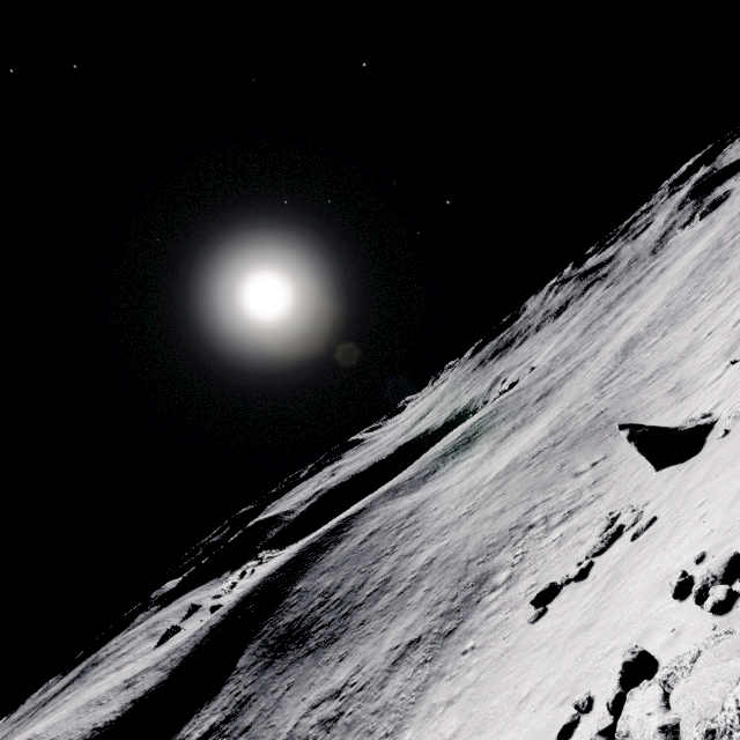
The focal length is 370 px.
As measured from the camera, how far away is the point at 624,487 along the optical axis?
57.2ft

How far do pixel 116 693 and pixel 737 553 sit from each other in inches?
3207

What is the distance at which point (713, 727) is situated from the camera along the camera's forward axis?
3.76m

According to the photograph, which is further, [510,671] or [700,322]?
[700,322]

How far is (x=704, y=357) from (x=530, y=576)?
19.1 meters

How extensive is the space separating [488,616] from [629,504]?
8173mm

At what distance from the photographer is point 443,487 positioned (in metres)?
48.3

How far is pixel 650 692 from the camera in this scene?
16.6ft

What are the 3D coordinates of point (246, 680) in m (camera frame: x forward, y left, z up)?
(36.97, 12.30, -31.02)

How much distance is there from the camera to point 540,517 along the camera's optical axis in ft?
72.1

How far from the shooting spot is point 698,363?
79.7 feet

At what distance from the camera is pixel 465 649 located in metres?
16.6

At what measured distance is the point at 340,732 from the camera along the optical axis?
1989 centimetres

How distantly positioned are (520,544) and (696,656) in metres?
17.6

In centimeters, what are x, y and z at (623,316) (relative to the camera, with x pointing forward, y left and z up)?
(7012, -4810, 1019)

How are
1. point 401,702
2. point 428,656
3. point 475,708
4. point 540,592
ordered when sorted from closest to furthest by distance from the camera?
point 475,708, point 540,592, point 401,702, point 428,656

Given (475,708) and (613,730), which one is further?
(475,708)

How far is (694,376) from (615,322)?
5664 centimetres

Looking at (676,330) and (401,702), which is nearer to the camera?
(401,702)

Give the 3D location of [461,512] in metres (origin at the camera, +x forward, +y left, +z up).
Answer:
(32.84, -8.16, -12.68)

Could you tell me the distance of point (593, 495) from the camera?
1950 centimetres

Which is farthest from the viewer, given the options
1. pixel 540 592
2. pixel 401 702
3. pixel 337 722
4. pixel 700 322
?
pixel 700 322

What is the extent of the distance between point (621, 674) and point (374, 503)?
203ft
